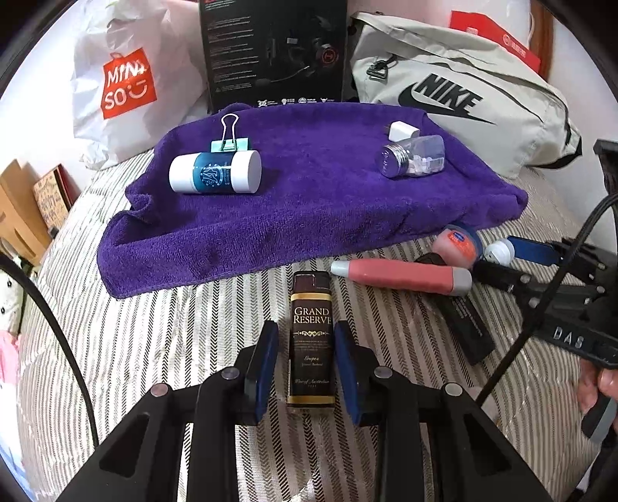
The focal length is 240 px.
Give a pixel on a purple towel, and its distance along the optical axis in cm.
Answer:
[309, 209], 12.8 cm

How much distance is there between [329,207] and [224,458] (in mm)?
122

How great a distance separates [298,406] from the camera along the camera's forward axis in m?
0.100

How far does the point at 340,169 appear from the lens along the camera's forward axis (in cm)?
20.7

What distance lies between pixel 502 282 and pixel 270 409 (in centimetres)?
15.9

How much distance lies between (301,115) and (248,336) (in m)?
0.258

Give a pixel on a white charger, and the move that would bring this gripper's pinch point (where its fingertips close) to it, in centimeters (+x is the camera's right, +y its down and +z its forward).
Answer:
(402, 131), offset (11.3, -19.4, 9.7)

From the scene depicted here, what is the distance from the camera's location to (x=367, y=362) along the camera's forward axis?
0.083 metres

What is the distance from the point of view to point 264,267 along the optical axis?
146 mm

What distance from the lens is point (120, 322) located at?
0.413ft

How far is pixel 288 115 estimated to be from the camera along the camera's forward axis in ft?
0.804

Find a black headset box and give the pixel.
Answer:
(274, 54)

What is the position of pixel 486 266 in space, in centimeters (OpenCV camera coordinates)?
(12.7, -0.1, 13.1)

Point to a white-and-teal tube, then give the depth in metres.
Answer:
(214,173), 0.162 metres

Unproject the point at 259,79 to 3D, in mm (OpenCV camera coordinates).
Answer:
(-69, -282, 267)

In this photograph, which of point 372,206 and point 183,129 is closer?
point 372,206

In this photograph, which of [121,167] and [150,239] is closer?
[150,239]

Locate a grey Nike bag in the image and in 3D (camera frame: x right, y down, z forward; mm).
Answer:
(464, 104), at (214, -220, 208)

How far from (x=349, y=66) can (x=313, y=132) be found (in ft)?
0.577

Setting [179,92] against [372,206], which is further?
[179,92]

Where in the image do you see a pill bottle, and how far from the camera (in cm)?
(410, 156), 18.4 cm

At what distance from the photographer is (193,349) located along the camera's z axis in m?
0.120

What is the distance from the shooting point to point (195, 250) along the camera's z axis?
122 mm
